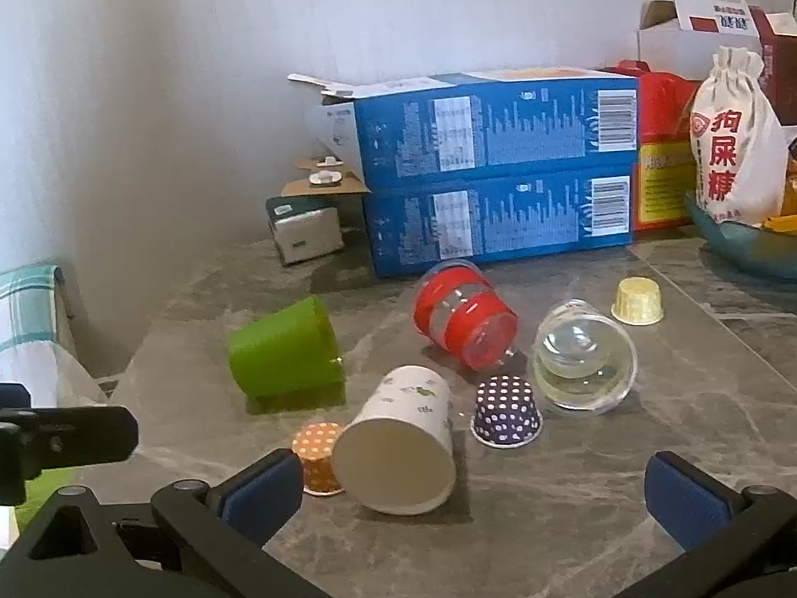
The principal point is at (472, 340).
Q: What is the position of the green plastic cup expressed in the camera frame? Axes: x right, y down, z forward. Answer in metres.
A: (-0.144, 0.020, 0.398)
Q: Measured from the camera, what are the coordinates of the white pouch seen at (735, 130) along x right, y down, z forward? Please use metres.
A: (0.264, -0.197, 0.473)
